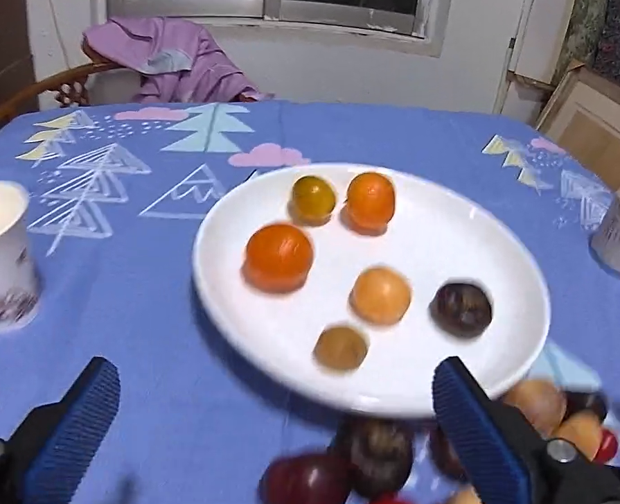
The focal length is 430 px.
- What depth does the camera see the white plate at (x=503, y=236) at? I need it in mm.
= 341
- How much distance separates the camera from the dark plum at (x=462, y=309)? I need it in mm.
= 271
